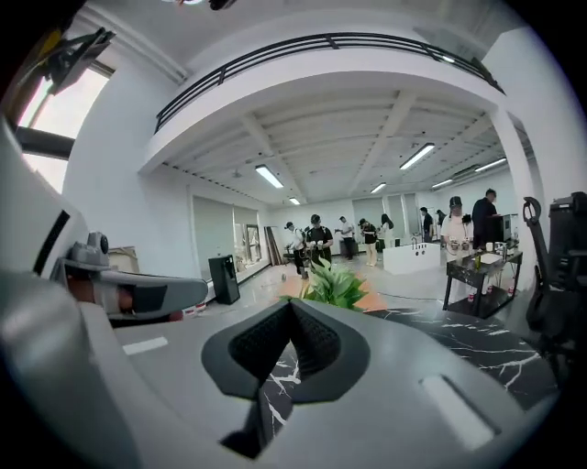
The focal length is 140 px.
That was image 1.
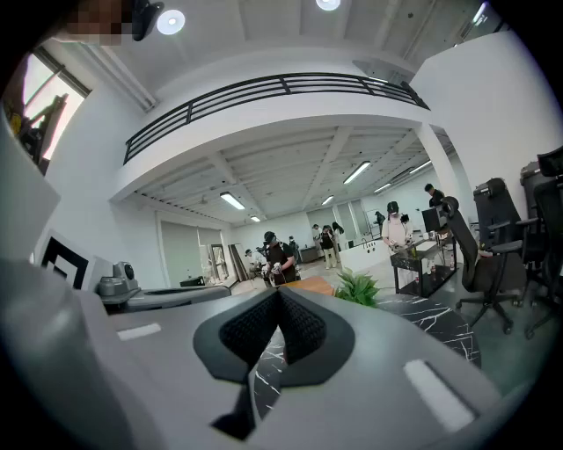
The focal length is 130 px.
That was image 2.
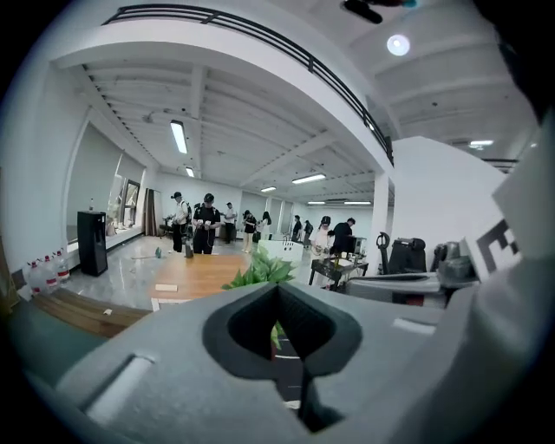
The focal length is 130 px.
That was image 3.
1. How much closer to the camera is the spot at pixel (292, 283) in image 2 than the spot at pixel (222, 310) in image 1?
1.4 ft.
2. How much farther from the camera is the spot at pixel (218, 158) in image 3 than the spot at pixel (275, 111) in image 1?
6.5 ft.
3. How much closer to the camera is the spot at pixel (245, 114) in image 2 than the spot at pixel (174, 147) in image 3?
4.7 ft.
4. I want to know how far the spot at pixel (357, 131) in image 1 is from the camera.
Approx. 6.1 ft.
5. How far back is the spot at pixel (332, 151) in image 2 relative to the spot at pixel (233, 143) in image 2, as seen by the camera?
Approx. 2.9 ft.
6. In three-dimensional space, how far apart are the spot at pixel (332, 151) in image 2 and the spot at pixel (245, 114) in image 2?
Approx. 5.5 ft.
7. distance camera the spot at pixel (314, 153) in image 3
Approx. 8.6 ft.
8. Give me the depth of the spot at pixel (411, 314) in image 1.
Approx. 1.4 ft.
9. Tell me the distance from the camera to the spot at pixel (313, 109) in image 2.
Approx. 4.0 ft.
